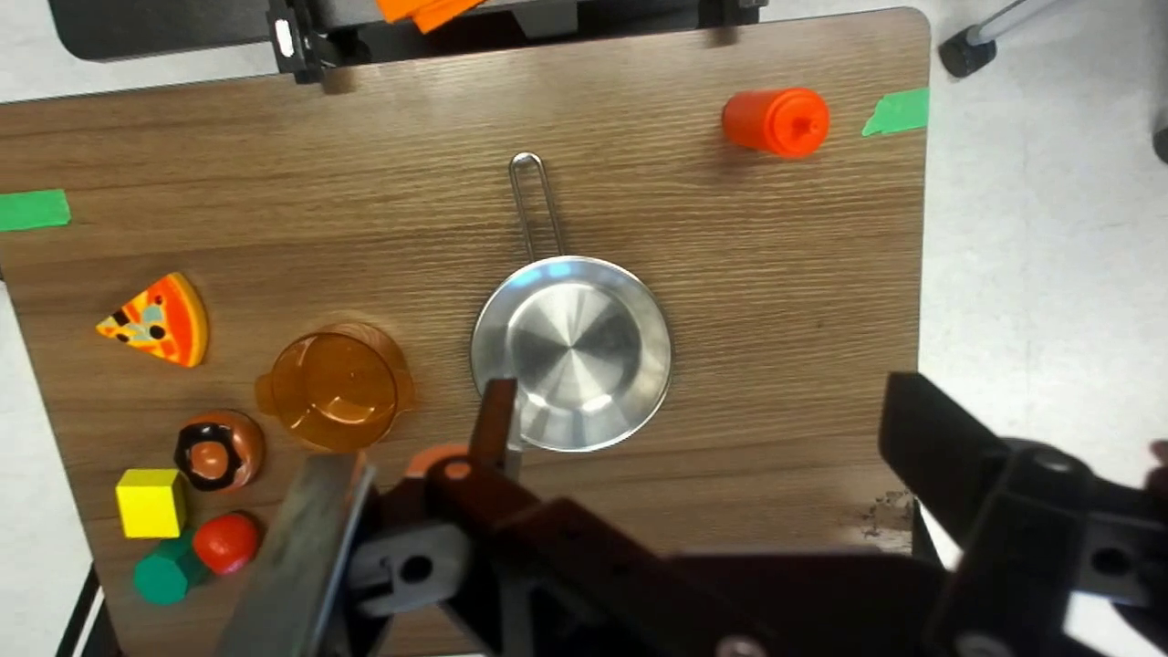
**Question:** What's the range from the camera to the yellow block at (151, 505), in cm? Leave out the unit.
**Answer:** 47.8

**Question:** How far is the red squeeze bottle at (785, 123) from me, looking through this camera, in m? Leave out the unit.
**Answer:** 0.342

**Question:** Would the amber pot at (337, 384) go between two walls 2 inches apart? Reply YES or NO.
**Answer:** NO

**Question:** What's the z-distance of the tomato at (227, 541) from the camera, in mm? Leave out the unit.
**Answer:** 478

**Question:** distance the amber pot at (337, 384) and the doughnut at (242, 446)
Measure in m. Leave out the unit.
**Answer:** 0.078

